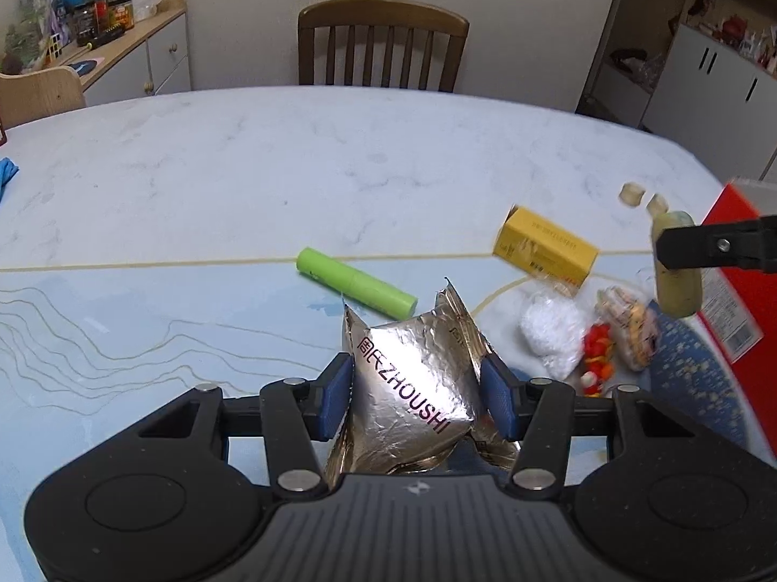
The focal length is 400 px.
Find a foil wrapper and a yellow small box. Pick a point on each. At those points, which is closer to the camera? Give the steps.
Foil wrapper: pixel (416, 398), depth ≈ 13.0 cm
Yellow small box: pixel (530, 241), depth ≈ 27.6 cm
Depths: 13.0 < 27.6
Answer: foil wrapper
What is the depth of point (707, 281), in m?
0.28
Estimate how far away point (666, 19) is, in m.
2.03
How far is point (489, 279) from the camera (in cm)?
28.4
